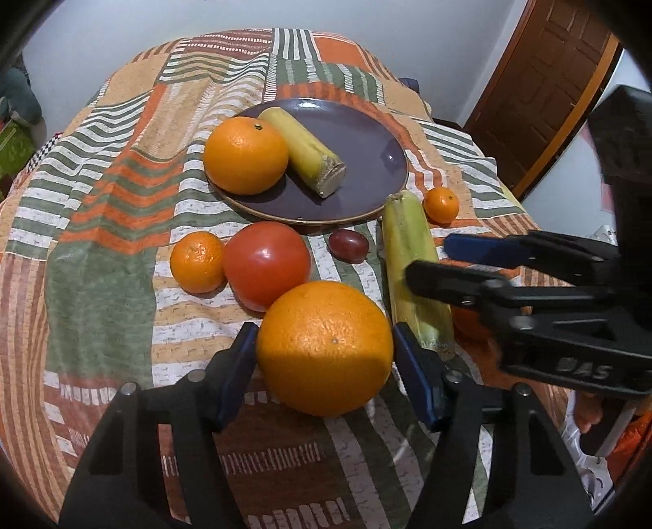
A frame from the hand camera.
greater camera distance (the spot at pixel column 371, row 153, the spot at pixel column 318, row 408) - The spot at pixel column 371, row 153.
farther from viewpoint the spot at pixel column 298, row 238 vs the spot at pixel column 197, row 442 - The spot at pixel column 298, row 238.
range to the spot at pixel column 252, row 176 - 16 cm.
